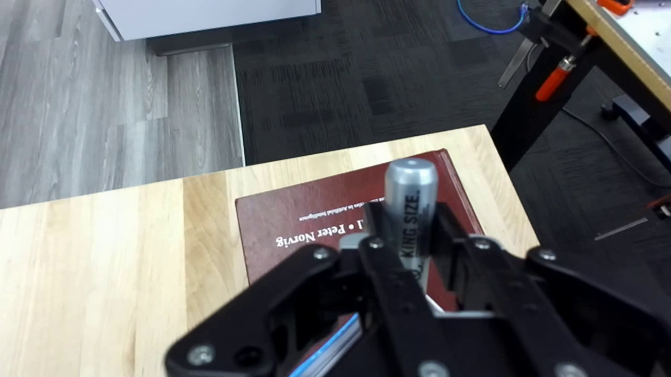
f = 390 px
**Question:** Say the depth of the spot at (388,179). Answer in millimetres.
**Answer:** 160

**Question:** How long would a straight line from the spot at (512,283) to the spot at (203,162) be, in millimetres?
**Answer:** 1402

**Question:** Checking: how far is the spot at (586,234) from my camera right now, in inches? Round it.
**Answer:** 50

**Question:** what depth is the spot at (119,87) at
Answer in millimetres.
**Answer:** 1553

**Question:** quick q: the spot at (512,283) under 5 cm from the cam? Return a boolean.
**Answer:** False

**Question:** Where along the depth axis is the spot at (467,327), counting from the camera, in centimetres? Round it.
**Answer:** 9

